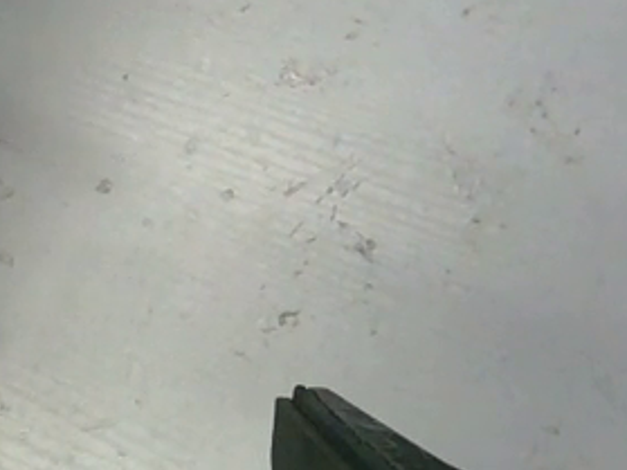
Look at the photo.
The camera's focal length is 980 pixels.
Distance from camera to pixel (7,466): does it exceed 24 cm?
yes
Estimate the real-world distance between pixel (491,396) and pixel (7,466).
16.2 cm
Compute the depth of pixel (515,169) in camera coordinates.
33.1 cm
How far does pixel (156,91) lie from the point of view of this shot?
34.0 cm
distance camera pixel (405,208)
33.1 cm
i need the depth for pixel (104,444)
32.7 cm
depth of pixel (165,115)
33.9 cm
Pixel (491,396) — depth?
32.3 cm
